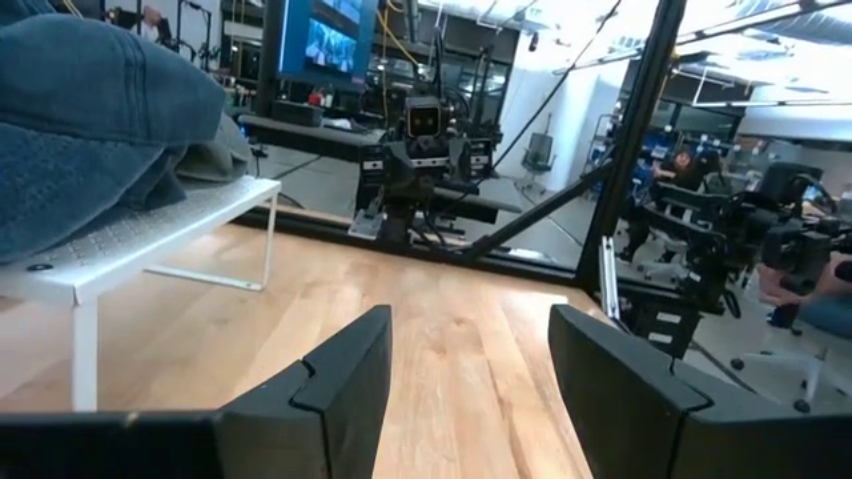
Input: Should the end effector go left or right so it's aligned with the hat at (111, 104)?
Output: Left.
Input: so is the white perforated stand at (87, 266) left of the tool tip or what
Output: Yep.
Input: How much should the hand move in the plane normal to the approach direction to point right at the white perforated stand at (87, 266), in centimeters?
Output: Left 19.5 centimeters, then down 3.5 centimeters.
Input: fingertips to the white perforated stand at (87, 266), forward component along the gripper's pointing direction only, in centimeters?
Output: 11.5 centimeters.
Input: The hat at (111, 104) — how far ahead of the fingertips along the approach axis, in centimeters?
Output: 15.9 centimeters.
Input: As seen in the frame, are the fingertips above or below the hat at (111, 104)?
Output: Below.
